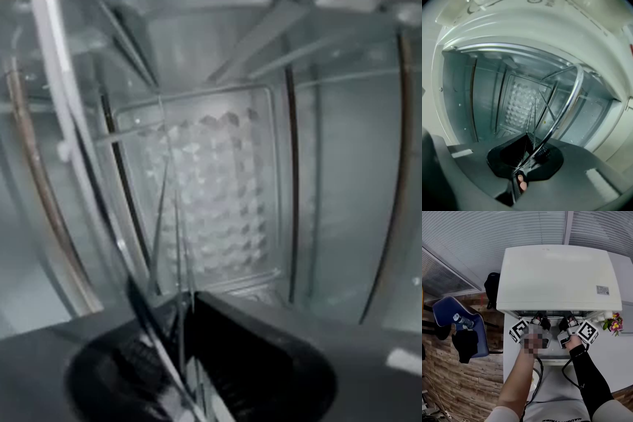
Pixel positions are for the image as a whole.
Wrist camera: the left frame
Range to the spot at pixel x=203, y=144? Around 0.257 metres.
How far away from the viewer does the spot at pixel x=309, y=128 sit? Around 0.211 metres.
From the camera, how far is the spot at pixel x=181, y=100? Around 0.230 metres.
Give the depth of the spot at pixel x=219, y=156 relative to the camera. Around 0.266 metres.
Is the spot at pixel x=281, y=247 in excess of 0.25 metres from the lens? Yes.
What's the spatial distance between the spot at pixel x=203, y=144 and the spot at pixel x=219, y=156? Around 0.025 metres.
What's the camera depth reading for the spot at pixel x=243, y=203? Around 0.297 metres.
